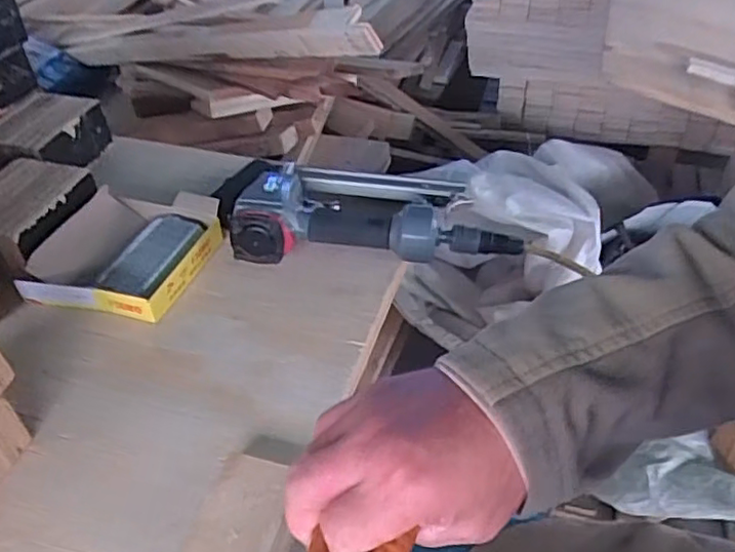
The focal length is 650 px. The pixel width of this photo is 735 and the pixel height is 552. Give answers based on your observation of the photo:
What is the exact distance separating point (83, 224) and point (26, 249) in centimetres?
9.3

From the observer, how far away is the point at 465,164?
39.95 inches

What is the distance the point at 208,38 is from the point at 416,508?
99.8 cm

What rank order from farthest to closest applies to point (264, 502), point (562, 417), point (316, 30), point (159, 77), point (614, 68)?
1. point (159, 77)
2. point (614, 68)
3. point (316, 30)
4. point (264, 502)
5. point (562, 417)

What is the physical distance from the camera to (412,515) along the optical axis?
0.286 metres

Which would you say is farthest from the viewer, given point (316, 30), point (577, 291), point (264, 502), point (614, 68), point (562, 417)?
point (614, 68)

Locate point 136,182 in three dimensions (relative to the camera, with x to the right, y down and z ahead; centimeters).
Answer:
(-27.5, -11.2, 79.0)

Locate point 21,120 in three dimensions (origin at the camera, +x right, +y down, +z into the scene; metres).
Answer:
(-0.401, -0.179, 0.773)

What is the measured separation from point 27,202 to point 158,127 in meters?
0.758

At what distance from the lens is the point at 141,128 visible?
4.617ft

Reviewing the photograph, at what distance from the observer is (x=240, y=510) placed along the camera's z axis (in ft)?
1.459

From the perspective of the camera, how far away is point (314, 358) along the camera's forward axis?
0.563 metres

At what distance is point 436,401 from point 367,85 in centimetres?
117.5

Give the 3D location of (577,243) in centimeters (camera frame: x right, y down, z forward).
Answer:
(33.7, -5.1, 103.4)

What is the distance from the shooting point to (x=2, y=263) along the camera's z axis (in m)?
0.610

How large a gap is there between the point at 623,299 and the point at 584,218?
705 mm

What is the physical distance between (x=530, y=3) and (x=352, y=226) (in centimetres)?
110.0

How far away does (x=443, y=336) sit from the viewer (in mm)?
1139

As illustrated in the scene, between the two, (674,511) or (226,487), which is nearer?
(226,487)

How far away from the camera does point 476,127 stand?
1.482 meters

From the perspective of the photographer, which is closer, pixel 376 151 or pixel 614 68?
pixel 614 68

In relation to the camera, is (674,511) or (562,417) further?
(674,511)

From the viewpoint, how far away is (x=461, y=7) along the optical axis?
6.836ft
